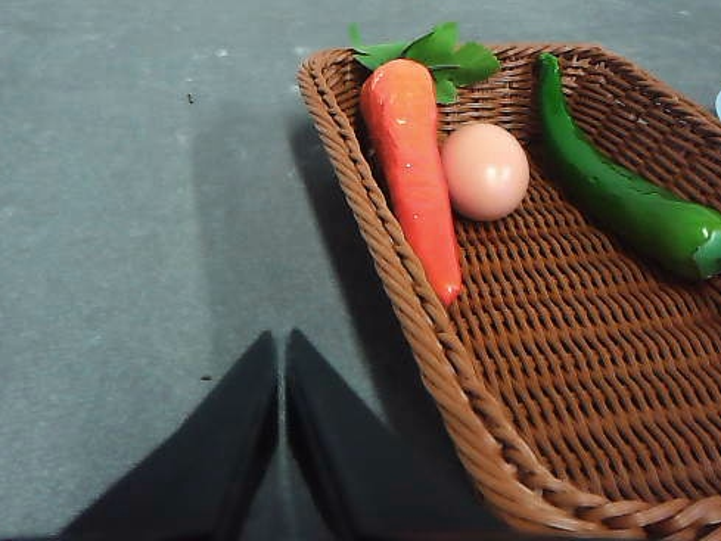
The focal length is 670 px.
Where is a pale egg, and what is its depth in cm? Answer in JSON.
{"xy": [484, 170], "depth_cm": 31.8}
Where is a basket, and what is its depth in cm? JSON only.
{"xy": [568, 320], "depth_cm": 28.5}
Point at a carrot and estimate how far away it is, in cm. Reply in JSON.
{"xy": [413, 173], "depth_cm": 31.2}
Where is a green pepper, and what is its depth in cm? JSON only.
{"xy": [625, 195], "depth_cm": 31.9}
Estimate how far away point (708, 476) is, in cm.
22.5
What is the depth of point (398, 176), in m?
0.313
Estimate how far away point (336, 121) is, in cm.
31.6
